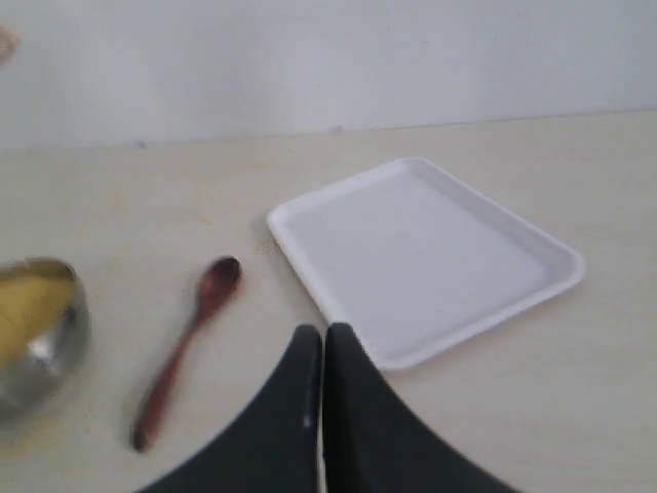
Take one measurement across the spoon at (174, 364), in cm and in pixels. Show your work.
True size ≈ 18.0 cm
Edges: (131, 444), (232, 257)
Size in pixels = √((232 − 131)² + (444 − 257)²) = 213 px
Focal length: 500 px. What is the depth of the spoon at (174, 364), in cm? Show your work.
Depth = focal length × true size ÷ size in pixels = 500 × 18.0 ÷ 213 = 42.3 cm
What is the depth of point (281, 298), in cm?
44.0
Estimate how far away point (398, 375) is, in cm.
34.7
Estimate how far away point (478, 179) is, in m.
0.539
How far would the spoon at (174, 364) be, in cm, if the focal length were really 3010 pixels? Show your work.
Depth = focal length × true size ÷ size in pixels = 3010 × 18.0 ÷ 213 = 254.4 cm
